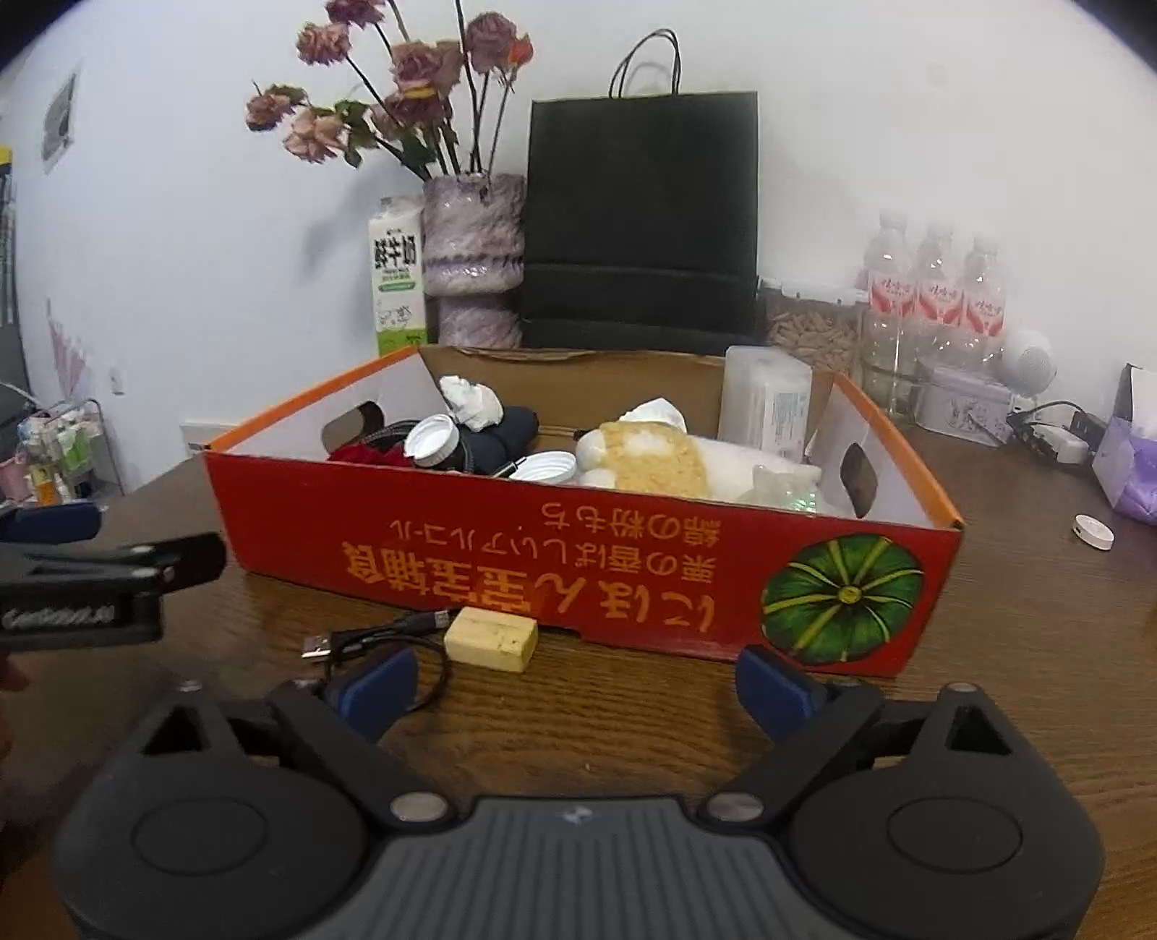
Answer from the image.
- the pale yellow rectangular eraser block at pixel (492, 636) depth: 20.2 centimetres
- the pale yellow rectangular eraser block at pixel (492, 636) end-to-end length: 3.5 centimetres
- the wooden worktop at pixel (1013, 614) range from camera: 21.8 centimetres
